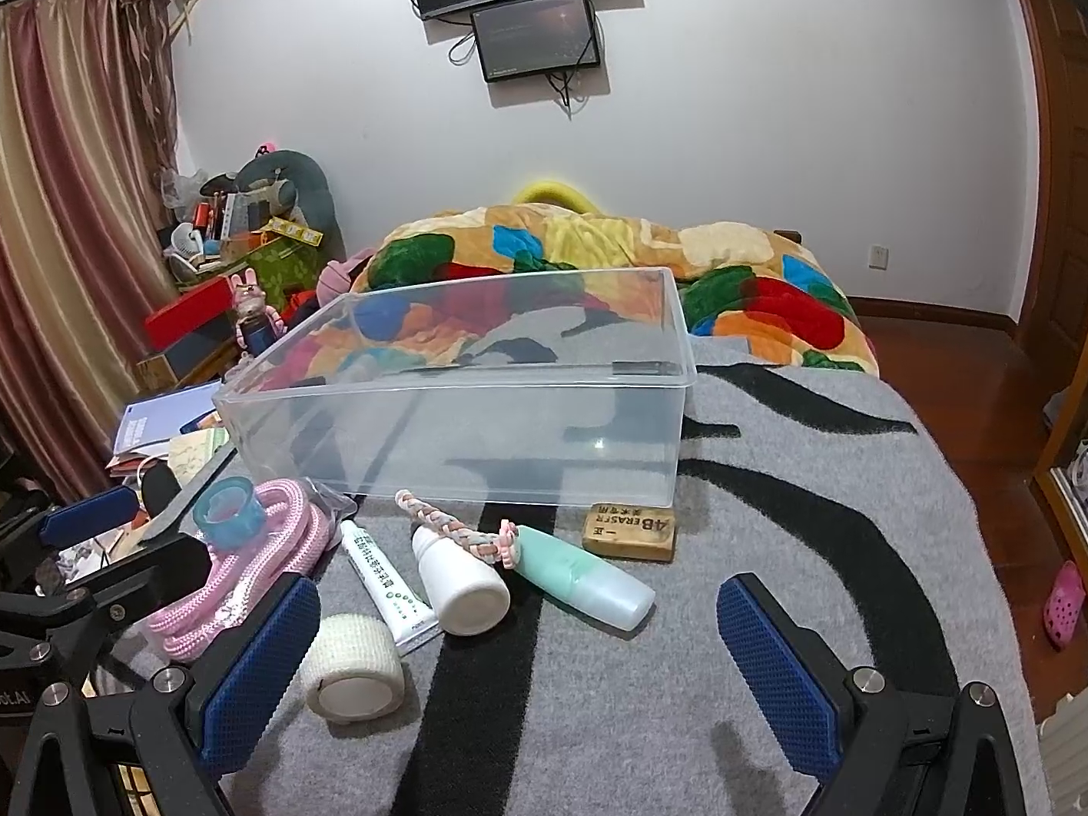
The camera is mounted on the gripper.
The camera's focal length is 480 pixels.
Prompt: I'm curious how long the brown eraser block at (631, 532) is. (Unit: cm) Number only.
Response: 4.0

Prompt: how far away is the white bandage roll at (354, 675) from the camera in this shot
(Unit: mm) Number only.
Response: 136

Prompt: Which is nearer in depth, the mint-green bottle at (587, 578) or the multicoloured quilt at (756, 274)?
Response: mint-green bottle

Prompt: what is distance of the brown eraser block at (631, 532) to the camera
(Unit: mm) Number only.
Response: 198

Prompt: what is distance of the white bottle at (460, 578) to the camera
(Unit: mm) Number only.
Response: 170

